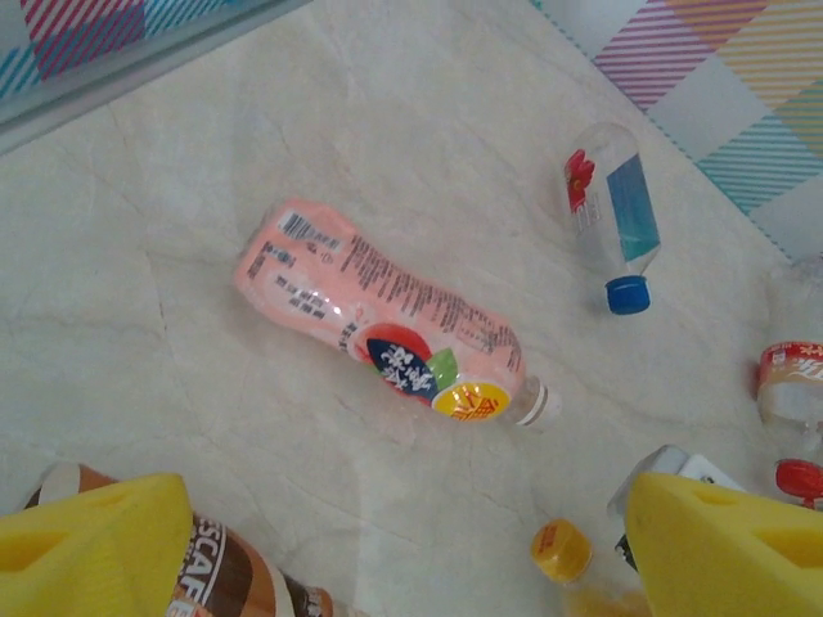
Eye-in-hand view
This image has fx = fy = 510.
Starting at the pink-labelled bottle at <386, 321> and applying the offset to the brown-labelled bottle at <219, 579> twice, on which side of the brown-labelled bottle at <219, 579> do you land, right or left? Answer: Left
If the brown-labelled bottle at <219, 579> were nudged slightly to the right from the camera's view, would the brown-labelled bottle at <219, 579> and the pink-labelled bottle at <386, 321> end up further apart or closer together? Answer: Closer together
